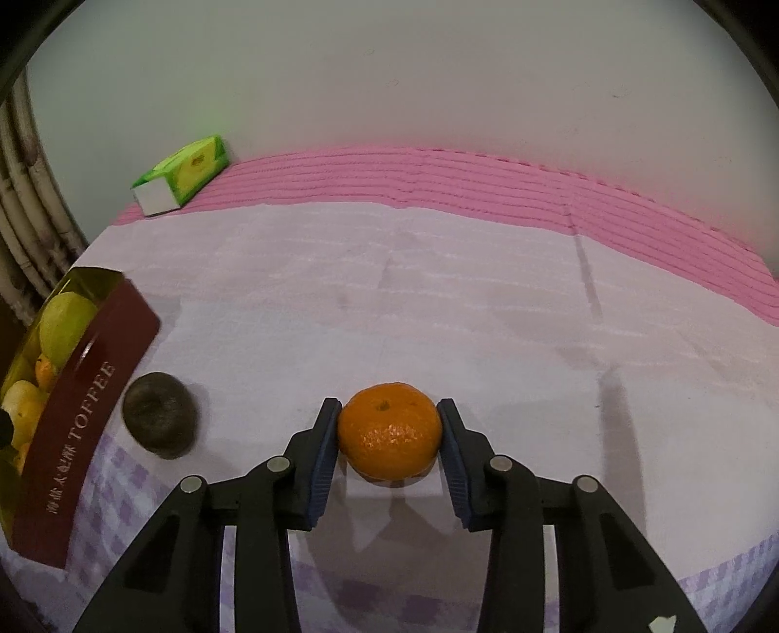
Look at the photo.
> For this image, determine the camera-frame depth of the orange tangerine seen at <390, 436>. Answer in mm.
88 mm
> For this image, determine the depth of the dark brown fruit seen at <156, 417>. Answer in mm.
107 mm
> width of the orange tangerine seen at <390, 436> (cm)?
3.4 cm
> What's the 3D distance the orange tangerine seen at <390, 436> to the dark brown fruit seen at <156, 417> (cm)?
11.2 cm
